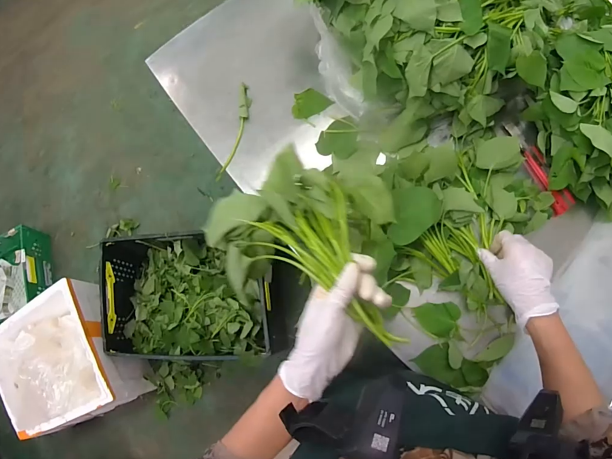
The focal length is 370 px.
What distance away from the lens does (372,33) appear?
17.07 inches

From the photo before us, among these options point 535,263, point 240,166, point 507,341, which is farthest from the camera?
point 240,166

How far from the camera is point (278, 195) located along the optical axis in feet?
1.347

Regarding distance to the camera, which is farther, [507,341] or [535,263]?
[507,341]

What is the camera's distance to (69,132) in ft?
5.022

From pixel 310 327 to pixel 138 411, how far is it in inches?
46.26

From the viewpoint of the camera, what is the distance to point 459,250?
0.493 meters

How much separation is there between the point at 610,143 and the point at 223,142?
57.5 cm

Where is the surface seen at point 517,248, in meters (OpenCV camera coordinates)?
(0.256, 0.030, 0.404)

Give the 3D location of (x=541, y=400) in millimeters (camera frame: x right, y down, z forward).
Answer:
(171, 140, 224)

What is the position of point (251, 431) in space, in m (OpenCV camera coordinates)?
(-0.063, 0.209, 0.343)

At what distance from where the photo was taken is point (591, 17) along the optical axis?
51.8cm

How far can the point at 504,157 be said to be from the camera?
1.609ft

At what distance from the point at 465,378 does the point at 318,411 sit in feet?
0.981

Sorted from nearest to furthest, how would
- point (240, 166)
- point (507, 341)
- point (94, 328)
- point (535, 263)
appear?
point (535, 263) → point (507, 341) → point (240, 166) → point (94, 328)

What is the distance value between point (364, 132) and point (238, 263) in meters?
0.289

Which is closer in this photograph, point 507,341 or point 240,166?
point 507,341

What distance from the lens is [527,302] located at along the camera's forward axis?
0.372 metres

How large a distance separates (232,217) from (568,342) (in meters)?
0.417

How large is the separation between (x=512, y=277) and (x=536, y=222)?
135mm

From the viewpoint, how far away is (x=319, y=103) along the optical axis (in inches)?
22.94

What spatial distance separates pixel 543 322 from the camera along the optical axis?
0.358 meters
